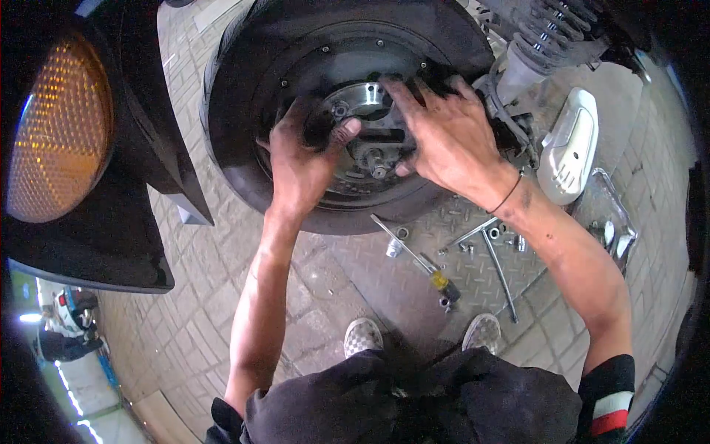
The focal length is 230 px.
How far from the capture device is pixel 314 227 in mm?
438

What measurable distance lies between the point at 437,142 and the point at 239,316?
0.316 meters

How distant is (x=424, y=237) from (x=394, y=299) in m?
0.164

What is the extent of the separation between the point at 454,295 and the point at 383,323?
18.5cm

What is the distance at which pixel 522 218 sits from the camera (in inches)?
6.80

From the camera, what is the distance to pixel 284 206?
0.229 meters

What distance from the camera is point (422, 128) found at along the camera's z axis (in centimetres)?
19.8

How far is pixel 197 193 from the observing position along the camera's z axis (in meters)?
0.259

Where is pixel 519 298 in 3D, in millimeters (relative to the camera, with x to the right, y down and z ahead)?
(421, 205, 454)

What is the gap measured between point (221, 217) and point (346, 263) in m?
0.438

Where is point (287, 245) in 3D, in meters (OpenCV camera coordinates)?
(-0.078, 0.029, 0.246)

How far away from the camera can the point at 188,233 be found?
2.226 feet

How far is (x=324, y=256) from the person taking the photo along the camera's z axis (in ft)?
1.860

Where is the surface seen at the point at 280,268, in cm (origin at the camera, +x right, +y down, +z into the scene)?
(-8.9, 5.7, 25.2)

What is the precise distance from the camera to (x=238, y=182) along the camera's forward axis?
1.033ft

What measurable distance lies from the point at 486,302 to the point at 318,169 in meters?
0.508

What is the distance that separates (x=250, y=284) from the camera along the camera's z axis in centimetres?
25.1

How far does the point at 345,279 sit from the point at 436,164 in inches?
16.18
